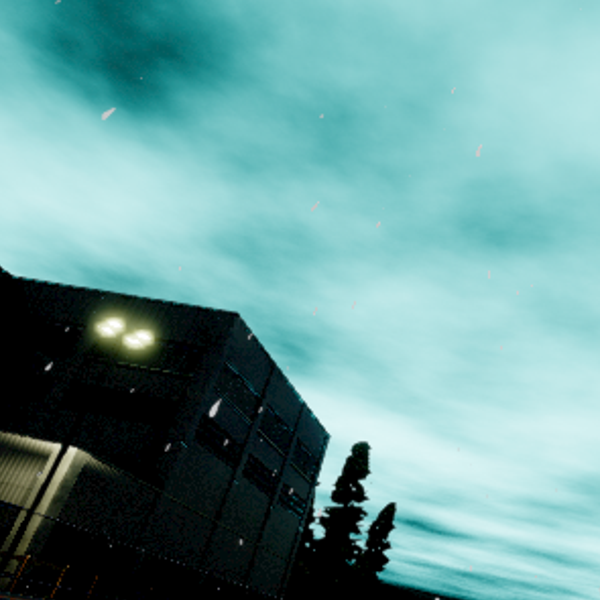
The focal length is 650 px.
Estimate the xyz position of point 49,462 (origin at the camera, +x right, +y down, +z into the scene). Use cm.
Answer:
(-954, 603, 3099)

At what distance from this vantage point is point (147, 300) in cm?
4386

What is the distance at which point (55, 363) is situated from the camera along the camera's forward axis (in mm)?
43537

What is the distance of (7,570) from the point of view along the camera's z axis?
29.4 m

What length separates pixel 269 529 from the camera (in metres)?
53.4

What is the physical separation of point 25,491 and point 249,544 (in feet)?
74.2

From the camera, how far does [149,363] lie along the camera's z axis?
41.9 metres

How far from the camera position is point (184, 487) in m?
40.3

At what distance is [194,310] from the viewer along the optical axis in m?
42.6

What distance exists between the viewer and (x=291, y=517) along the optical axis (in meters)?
57.4

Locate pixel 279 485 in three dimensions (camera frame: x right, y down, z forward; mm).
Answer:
(-676, 12926, 53071)

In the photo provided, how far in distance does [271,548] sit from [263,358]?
16146 millimetres

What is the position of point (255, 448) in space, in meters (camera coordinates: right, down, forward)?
(-2.28, 9.34, 48.22)

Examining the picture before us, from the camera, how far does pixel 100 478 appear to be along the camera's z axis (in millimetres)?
33287
